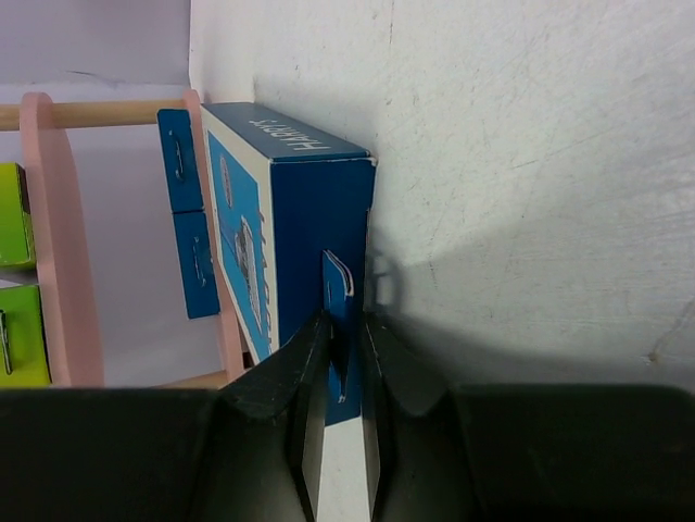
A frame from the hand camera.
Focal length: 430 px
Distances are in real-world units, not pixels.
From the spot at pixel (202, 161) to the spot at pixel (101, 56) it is 36.6 cm.
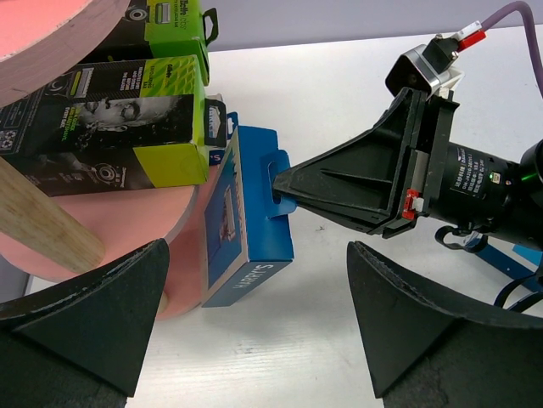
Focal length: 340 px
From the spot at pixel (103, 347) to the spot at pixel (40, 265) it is 20.2 cm.
